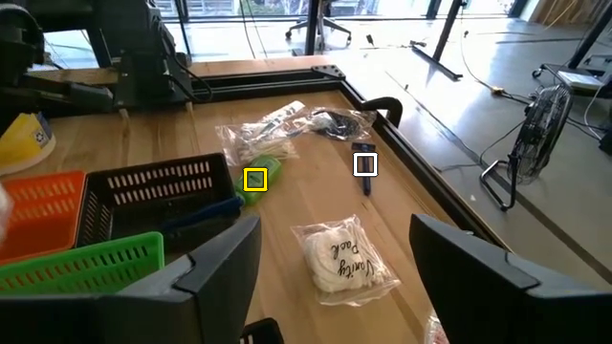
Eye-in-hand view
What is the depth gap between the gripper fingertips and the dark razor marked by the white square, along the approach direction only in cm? 35.0 cm
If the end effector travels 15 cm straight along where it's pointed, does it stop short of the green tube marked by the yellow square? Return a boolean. true
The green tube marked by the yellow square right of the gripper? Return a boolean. false
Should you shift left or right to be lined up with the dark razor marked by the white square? right
